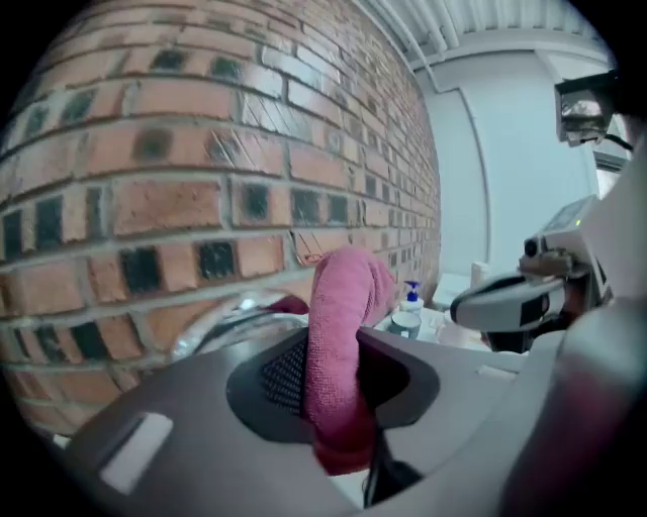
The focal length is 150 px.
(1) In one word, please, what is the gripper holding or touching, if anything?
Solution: Cloth
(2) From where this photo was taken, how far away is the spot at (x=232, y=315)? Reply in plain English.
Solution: Roughly 8.0 cm from the viewpoint.
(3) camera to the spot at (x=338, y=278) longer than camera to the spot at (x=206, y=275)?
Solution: no
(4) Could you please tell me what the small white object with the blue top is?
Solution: It is a pump bottle.
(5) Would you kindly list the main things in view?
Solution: Brick wall, pink cloth, pump bottle, jar, white robotic equipment, pipes
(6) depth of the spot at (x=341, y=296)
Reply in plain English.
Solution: About 9.4 cm.
